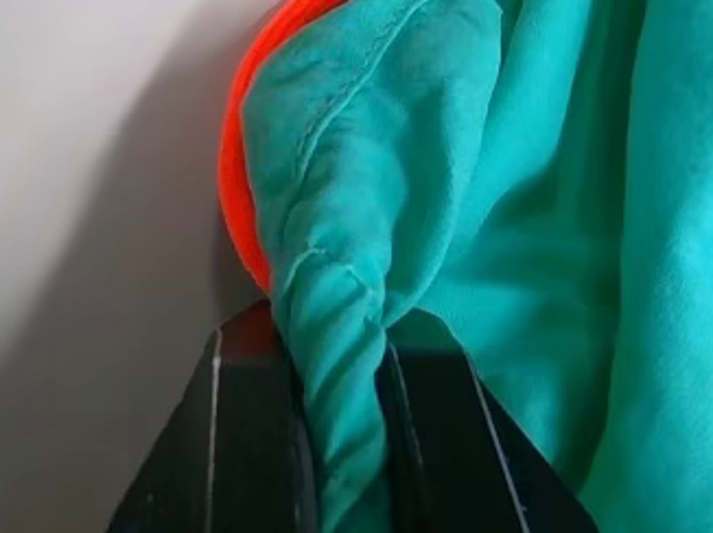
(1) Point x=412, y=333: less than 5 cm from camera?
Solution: no
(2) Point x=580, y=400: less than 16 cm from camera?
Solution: yes
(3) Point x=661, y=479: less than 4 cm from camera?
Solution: no
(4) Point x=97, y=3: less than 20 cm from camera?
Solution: yes
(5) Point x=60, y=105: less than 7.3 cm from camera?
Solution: no
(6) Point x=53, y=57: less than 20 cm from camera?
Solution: yes
